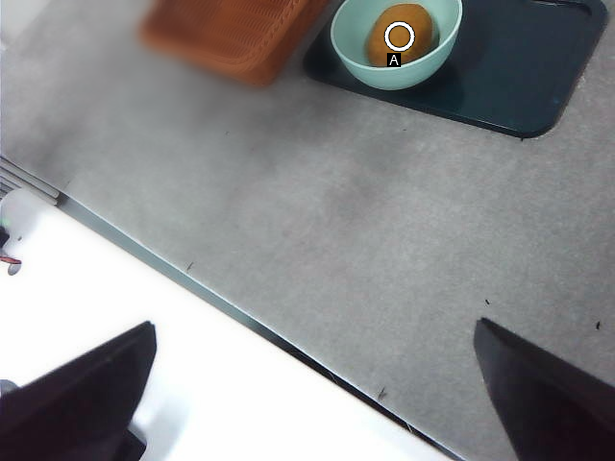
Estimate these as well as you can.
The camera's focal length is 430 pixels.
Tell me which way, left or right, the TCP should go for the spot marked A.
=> right
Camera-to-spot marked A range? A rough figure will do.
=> 405 mm
